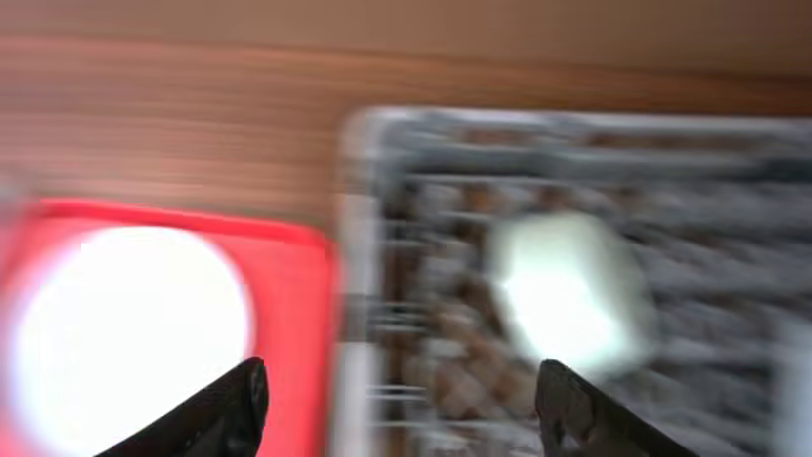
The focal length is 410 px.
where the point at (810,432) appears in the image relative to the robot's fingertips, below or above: below
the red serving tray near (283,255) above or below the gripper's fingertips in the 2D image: above
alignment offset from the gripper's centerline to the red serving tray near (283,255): 0.104 metres to the left, 0.099 metres down
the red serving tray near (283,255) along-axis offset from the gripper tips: 0.240 metres
